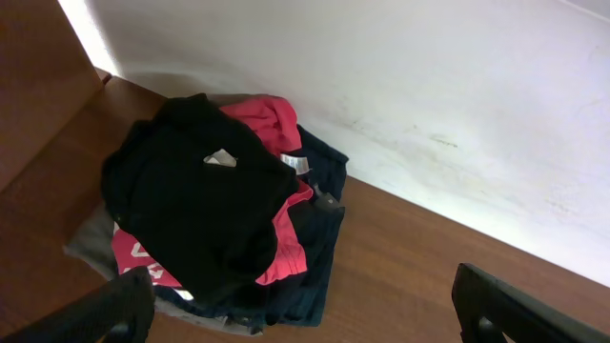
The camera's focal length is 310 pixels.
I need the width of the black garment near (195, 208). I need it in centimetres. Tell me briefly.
Looks like 20.5 cm.

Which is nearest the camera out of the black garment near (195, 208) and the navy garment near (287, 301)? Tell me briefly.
The black garment sits closer.

